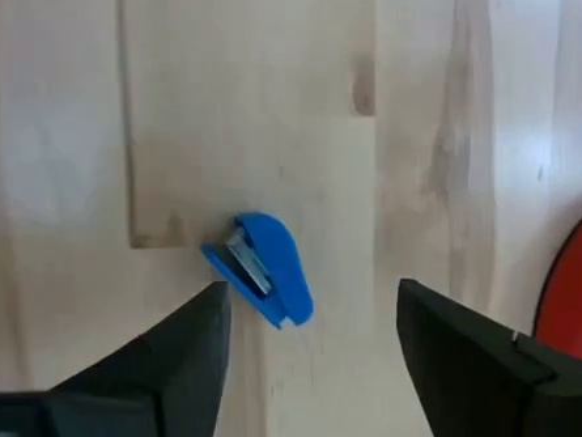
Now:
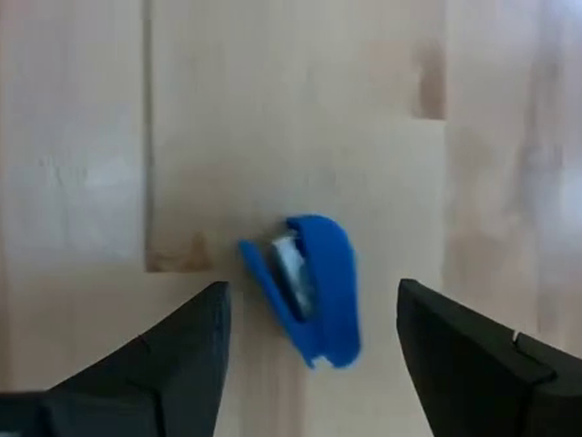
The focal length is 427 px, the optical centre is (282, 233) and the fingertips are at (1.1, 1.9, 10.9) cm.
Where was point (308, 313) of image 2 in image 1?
[267, 291]
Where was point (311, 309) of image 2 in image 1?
[269, 287]
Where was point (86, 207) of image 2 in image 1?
[77, 195]
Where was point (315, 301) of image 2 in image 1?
[271, 281]
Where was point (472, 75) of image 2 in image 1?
[398, 75]
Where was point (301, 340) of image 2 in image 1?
[265, 311]
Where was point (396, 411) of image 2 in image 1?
[344, 355]
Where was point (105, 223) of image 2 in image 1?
[94, 208]
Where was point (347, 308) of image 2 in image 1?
[297, 281]
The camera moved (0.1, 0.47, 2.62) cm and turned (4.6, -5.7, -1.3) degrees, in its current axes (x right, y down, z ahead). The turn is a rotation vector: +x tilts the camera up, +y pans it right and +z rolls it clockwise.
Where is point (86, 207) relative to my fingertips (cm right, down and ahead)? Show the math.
Same point in image 1: (77, 195)
Lens distortion: small
With the camera's turn undone = (77, 195) rotated by (-4.6, 5.7, 1.3) degrees = (128, 226)
Shift in x = 128 - 86 = 42 px
Pixels from centre = 128 - 282 = -154 px
Depth = (focal length * move right - pixels from centre * move ahead) / shift = (427 * 0.1 - (-154) * 2.62) / 42 = (42.7 - (-403.48)) / 42 = 446.18 / 42 = 10.6 cm
Right of the camera = (x - centre x) * depth / focal length = (86 - 282) * 10.6 / 427 = -4.9 cm
Down from the camera = (y - centre y) * depth / focal length = (207 - 233) * 10.6 / 427 = -0.6 cm
Offset = (right, down, depth) - fingertips = (-4.9, -0.6, 10.6) - (1.1, 1.9, 10.9) = (-6.0, -2.5, -0.3) cm
Would the fingertips close on that exact spot? no
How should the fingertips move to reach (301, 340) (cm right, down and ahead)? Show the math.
Same point in image 1: (265, 311)
Lens distortion: small
With the camera's turn undone = (265, 311) rotated by (-4.6, 5.7, 1.3) degrees = (305, 347)
Shift in y = 347 - 340 = 7 px, too small to triangulate
Depth ≈ 11.0 cm
Right of the camera = (x - centre x) * depth / focal length = (301 - 282) * 11.0 / 427 = 0.5 cm
Down from the camera = (y - centre y) * depth / focal length = (340 - 233) * 11.0 / 427 = 2.8 cm
Offset = (right, down, depth) - fingertips = (0.5, 2.8, 11.0) - (1.1, 1.9, 10.9) = (-0.6, 0.9, 0.1) cm
Would the fingertips close on that exact spot? yes
